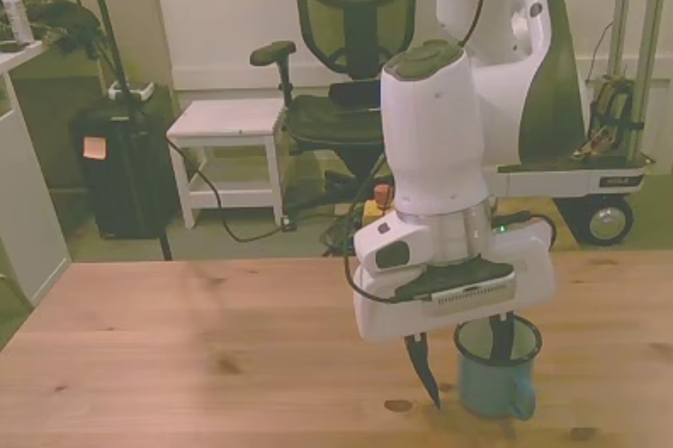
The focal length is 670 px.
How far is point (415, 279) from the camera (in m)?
0.64
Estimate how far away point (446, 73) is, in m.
0.54
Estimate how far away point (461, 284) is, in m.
0.64
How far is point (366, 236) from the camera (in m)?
0.63
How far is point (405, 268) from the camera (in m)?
0.62
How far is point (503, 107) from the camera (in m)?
0.61
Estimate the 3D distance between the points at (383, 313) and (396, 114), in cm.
18.7
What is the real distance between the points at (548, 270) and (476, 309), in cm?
7.9
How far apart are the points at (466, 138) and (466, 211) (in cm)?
6.3
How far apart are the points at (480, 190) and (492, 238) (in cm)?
6.2
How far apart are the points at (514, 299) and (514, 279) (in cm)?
2.2
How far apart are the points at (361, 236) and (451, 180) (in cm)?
10.6
